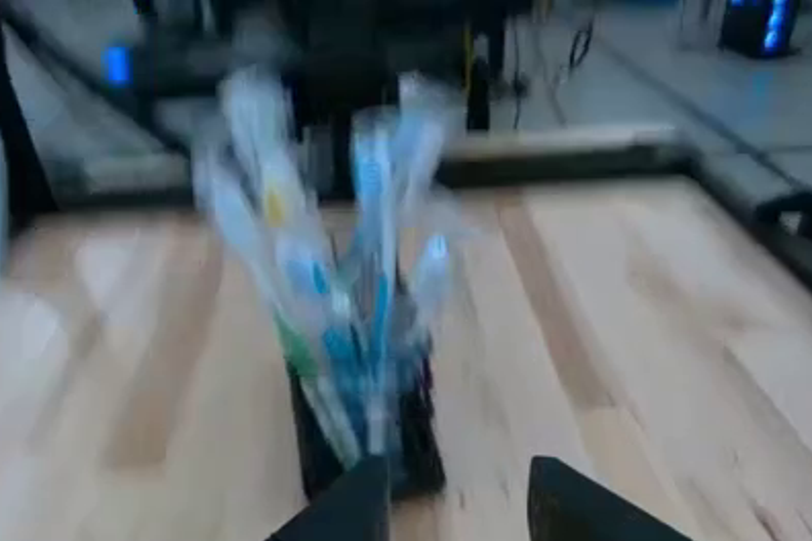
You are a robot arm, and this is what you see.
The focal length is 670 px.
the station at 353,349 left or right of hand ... Left
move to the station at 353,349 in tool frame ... Left by 0.031 m, down by 0.051 m, forward by 0.215 m
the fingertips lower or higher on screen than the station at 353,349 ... Lower
